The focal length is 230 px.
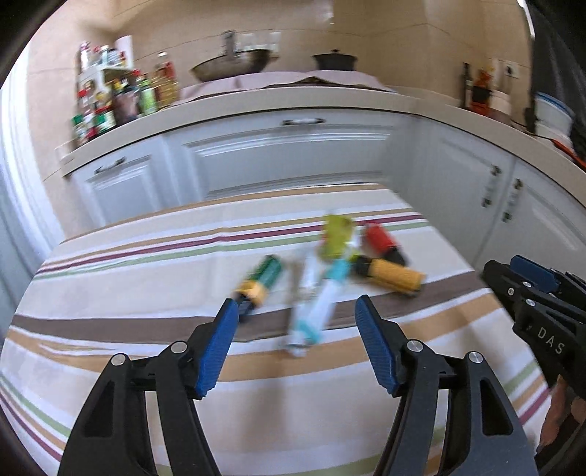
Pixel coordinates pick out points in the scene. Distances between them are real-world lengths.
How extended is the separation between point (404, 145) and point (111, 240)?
2.832 ft

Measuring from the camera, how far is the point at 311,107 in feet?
1.753

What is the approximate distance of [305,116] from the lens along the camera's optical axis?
549mm

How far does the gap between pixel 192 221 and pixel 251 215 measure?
0.301 ft

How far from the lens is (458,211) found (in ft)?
1.788

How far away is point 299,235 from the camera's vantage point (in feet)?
0.907

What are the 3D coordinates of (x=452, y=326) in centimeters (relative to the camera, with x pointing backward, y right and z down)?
(-15.9, 14.3, 7.3)

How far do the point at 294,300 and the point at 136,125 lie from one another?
612 millimetres

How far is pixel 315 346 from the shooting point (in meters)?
0.162

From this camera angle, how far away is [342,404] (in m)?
0.124

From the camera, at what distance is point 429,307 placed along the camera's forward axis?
7.04 inches

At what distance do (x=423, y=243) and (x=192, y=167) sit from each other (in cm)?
60.4

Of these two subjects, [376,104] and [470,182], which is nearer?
[470,182]

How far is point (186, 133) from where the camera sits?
19.68 inches

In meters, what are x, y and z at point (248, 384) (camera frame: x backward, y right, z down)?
(-0.138, -0.034, 0.100)

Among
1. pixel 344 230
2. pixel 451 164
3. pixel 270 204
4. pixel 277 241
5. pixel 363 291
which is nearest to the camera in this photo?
pixel 363 291

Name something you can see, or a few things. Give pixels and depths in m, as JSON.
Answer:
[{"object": "yellow-green wrapper", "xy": [335, 236], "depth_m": 0.233}, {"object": "black cap", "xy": [362, 265], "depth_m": 0.208}, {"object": "black pot", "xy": [333, 60], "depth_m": 0.645}, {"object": "wok", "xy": [234, 66], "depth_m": 0.548}, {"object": "red tube", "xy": [379, 240], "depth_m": 0.234}, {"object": "striped tablecloth", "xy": [109, 293], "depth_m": 0.202}]

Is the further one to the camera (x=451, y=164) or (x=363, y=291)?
(x=451, y=164)
